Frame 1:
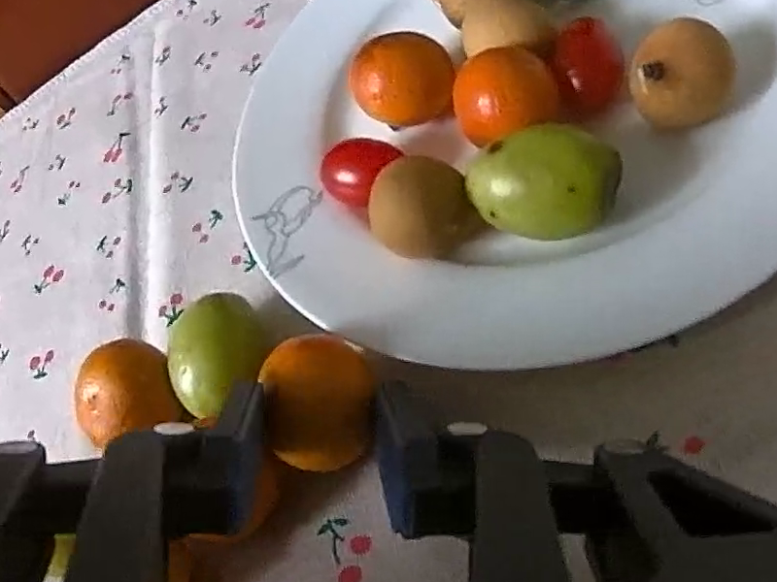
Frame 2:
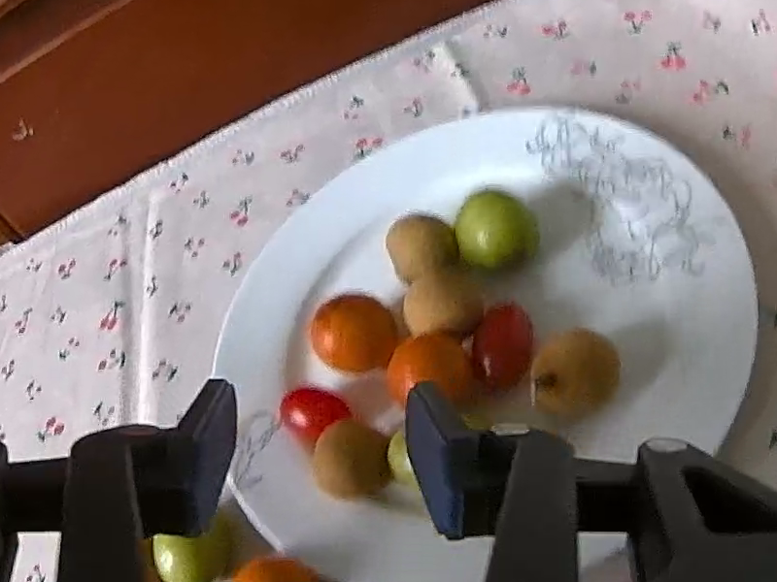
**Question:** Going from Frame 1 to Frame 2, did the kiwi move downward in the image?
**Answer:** yes

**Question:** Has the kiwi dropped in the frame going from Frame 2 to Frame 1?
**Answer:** no

